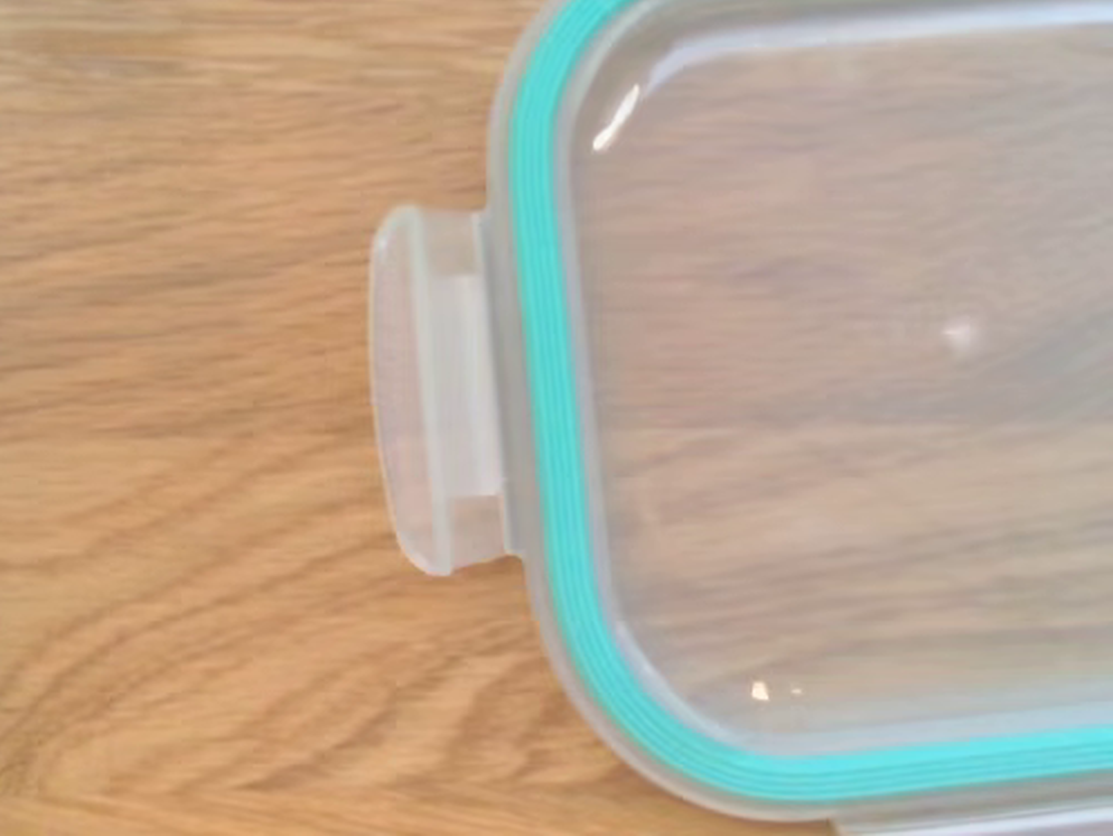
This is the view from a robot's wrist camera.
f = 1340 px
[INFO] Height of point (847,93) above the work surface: 0.0 cm
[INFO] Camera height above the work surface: 19.7 cm
